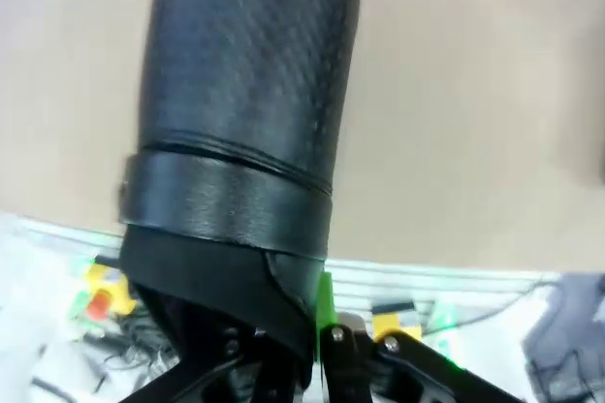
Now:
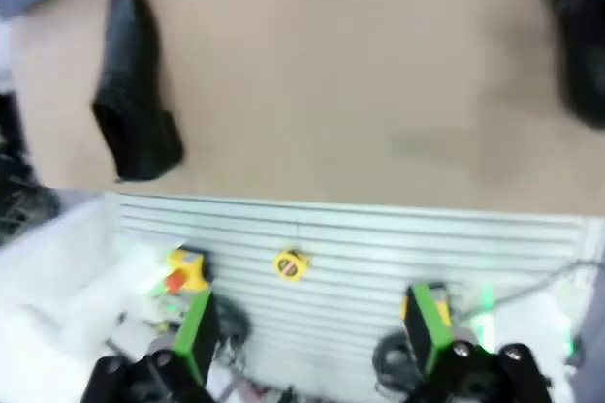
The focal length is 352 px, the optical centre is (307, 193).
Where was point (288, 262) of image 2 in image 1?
hidden
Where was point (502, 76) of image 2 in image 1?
[574, 149]
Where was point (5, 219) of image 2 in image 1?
out of view
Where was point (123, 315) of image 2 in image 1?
[43, 347]
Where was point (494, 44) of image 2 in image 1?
[580, 115]
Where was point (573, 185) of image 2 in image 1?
[587, 250]
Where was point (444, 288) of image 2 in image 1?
[412, 307]
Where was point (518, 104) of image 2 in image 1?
[575, 178]
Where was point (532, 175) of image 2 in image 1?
[560, 242]
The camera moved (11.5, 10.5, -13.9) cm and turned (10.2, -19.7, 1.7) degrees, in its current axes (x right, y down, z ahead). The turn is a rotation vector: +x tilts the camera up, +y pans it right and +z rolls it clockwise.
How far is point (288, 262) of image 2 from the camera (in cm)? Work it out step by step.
Same point in image 1: hidden, so can't triangulate
Estimated depth ≈ 63.6 cm
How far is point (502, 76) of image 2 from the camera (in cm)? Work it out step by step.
Same point in image 1: (574, 149)
Lens distortion: too large to triangulate
Estimated depth ≈ 29.7 cm
